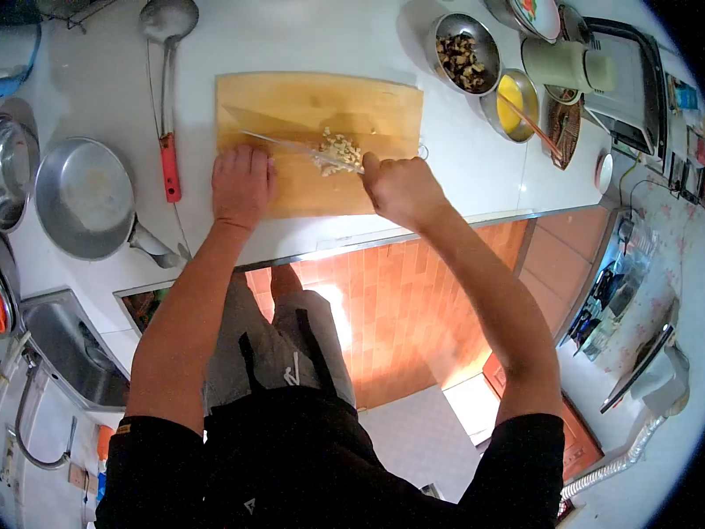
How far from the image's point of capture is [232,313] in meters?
0.640

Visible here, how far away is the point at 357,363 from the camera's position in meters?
2.028

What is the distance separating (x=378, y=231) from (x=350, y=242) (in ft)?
0.219

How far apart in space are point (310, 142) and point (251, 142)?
0.097 m

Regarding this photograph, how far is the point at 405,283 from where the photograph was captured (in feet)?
5.475

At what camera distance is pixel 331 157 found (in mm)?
410

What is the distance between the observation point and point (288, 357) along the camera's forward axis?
1.806ft

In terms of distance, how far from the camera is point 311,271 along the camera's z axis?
4.562 feet

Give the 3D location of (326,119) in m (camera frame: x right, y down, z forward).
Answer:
(-0.036, -0.224, 0.377)

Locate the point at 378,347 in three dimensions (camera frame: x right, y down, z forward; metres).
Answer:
(0.205, 0.623, 1.973)

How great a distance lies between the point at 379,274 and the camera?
157.4cm

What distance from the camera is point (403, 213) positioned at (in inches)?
13.09

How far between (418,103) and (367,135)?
0.374 ft

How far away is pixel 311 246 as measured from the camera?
0.508 m

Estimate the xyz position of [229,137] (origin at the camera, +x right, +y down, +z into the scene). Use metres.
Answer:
(-0.171, -0.181, 0.326)

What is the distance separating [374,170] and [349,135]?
0.119 m
